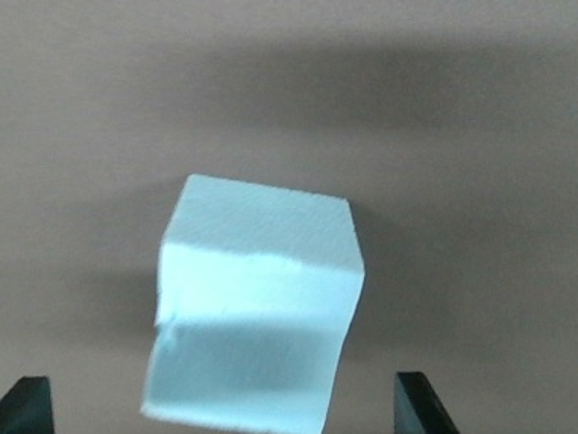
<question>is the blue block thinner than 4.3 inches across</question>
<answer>Yes</answer>
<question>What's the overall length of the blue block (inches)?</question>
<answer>3.1 inches</answer>
